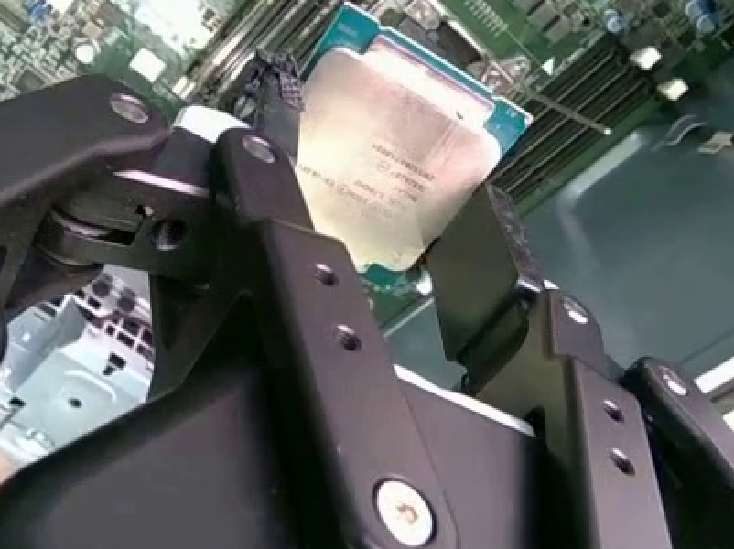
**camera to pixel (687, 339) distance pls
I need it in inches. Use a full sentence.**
The photo places pixel (687, 339) at a depth of 9.8 inches.

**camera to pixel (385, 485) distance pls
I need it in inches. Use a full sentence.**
The photo places pixel (385, 485) at a depth of 2.7 inches.

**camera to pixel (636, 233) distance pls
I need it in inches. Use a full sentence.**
The photo places pixel (636, 233) at a depth of 12.2 inches.

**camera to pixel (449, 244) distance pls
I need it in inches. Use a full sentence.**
The photo places pixel (449, 244) at a depth of 6.3 inches.

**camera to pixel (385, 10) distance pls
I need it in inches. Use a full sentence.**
The photo places pixel (385, 10) at a depth of 12.1 inches.

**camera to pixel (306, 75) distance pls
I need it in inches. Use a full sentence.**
The photo places pixel (306, 75) at a depth of 5.7 inches.

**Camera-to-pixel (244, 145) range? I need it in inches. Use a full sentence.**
From the look of it, pixel (244, 145) is 4.4 inches from the camera.

